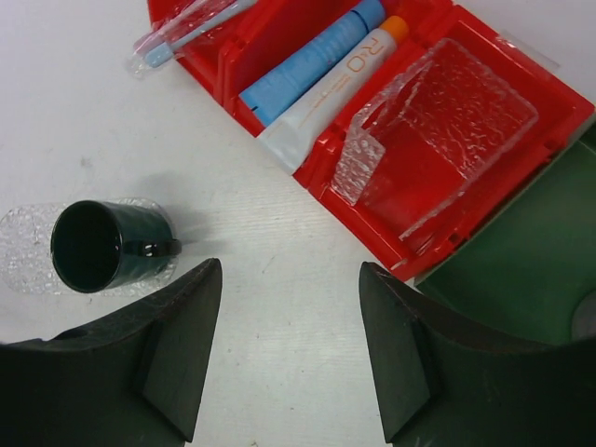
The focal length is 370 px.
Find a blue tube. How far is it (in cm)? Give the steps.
Location: (270, 97)
Edge pixels: (305, 44), (328, 71)
Size in pixels = √((328 - 305)² + (71 - 44)²) = 35 px
Actual size ≈ 3.2 cm
Distance = focal length · actual size / size in pixels = 370 · 3.2 / 35 = 33.8 cm
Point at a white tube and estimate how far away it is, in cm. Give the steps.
Location: (291, 137)
Edge pixels: (274, 155), (394, 35)
Size in pixels = √((394 - 274)² + (155 - 35)²) = 170 px
Actual size ≈ 15.0 cm
Distance = focal length · actual size / size in pixels = 370 · 15.0 / 170 = 32.6 cm
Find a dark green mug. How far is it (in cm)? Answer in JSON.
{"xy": [108, 246], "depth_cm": 41.0}
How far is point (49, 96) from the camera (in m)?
0.479
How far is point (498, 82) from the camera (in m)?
0.241
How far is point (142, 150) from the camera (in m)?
0.435
